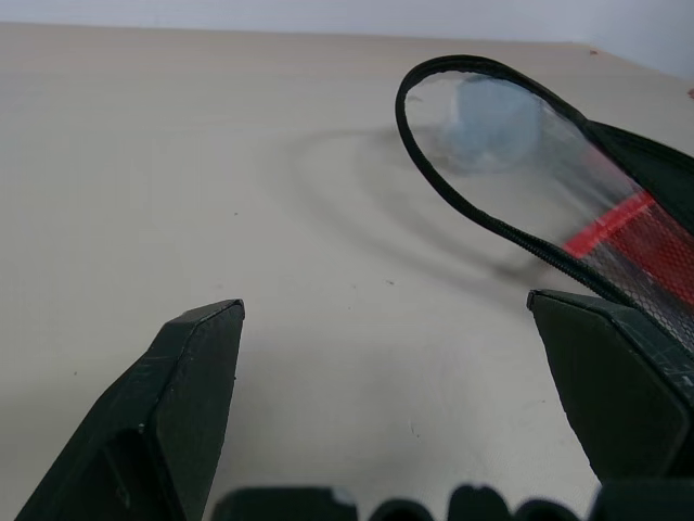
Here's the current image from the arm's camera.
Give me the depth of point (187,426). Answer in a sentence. I'd estimate 0.067 m.
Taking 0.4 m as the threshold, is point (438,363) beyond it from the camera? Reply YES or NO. NO
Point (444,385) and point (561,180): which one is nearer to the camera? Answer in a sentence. Point (444,385) is the nearer one.
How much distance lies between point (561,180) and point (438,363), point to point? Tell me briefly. About 0.193 m, straight-line.
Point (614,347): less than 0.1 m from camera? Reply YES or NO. YES
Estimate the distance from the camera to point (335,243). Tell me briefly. Somewhere near 0.214 m.
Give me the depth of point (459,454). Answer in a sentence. The camera is 0.141 m from point (459,454).
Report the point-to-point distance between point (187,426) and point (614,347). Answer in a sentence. I'd say 0.072 m.
